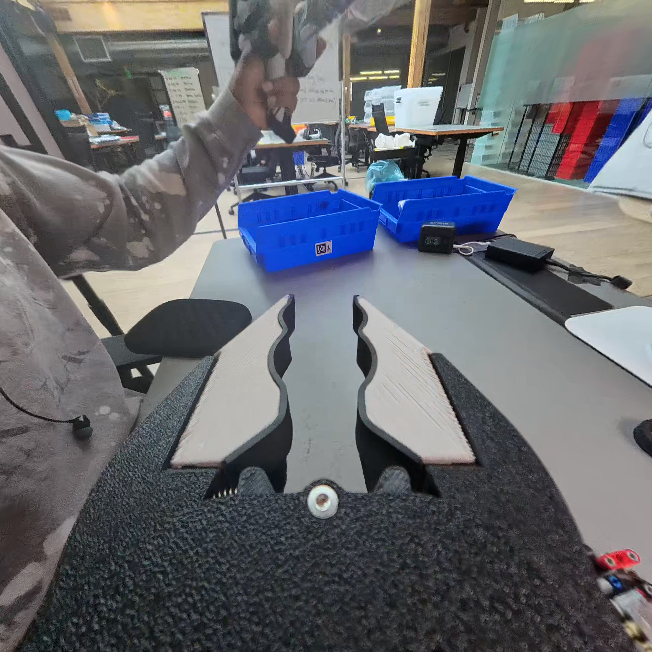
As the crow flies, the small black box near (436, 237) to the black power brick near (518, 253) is 16 cm.
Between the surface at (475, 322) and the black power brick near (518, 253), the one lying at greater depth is the black power brick near (518, 253).
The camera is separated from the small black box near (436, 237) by 60 cm.
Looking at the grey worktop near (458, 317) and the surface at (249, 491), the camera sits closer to the surface at (249, 491).
